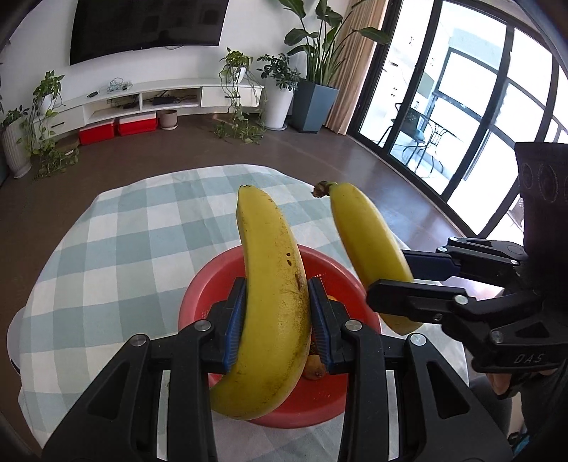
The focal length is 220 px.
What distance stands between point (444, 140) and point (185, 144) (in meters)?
2.394

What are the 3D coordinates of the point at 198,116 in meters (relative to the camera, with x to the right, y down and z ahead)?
(-0.784, -1.109, 1.900)

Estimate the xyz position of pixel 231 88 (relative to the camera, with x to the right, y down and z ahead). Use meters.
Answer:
(-0.362, -1.112, 1.475)

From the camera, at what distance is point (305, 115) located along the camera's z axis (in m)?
1.956

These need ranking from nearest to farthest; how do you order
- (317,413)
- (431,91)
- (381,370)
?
(381,370)
(317,413)
(431,91)

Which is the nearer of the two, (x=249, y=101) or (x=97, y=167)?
(x=97, y=167)

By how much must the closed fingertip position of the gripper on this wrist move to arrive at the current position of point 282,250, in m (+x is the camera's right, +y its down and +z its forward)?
(0.003, -0.023, -0.020)

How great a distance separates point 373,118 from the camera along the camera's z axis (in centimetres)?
227.3

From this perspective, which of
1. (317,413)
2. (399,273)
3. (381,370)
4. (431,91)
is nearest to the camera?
(381,370)

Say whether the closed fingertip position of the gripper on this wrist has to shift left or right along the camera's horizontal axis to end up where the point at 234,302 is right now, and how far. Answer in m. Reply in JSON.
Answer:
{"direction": "left", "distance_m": 0.018}

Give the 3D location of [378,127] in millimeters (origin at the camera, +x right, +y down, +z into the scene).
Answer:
(1241, -1225, 2281)

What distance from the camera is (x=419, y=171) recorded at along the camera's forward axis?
6.417ft

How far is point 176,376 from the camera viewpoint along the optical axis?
4.9cm

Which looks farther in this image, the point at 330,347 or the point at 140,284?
the point at 140,284

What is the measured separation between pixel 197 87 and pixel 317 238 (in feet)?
5.406

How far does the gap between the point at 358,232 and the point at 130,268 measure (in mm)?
286

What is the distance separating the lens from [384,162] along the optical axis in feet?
7.098

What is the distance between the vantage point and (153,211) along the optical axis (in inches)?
13.11

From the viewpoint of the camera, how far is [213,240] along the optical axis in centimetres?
32.3

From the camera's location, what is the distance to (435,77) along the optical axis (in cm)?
138.3

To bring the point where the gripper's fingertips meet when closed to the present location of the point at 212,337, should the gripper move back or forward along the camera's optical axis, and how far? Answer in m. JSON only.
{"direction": "back", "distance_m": 0.059}

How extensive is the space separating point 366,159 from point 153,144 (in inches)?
77.42

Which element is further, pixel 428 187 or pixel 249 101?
pixel 428 187

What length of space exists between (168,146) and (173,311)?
1.528 metres

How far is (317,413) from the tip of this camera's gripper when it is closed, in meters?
0.126

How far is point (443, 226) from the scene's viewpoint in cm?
155.0
